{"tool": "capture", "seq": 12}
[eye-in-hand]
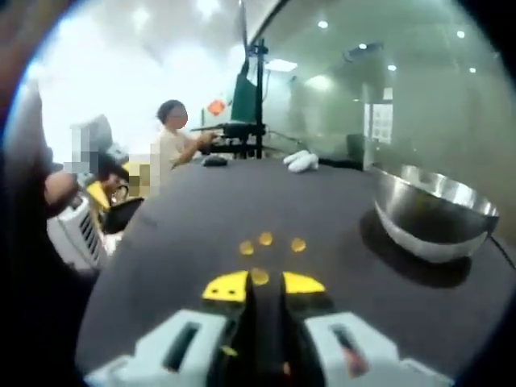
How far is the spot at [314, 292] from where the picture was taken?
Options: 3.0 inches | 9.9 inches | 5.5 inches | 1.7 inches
3.0 inches
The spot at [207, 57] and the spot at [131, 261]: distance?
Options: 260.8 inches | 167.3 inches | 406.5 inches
167.3 inches
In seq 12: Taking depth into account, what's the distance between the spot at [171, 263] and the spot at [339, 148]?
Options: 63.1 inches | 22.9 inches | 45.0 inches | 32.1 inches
32.1 inches
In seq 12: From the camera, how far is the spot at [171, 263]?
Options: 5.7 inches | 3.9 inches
5.7 inches
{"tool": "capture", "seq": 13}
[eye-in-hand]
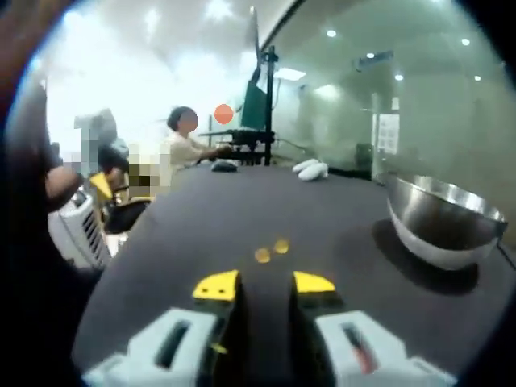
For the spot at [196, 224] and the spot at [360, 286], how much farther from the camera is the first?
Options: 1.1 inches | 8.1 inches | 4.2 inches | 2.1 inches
4.2 inches
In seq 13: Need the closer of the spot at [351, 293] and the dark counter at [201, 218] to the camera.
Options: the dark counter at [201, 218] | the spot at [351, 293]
the spot at [351, 293]
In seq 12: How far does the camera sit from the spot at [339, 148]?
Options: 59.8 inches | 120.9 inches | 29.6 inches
29.6 inches
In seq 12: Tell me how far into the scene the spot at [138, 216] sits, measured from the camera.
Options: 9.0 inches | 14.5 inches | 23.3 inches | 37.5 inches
9.0 inches
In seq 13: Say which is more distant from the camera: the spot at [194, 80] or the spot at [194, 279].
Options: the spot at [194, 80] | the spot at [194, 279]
the spot at [194, 80]
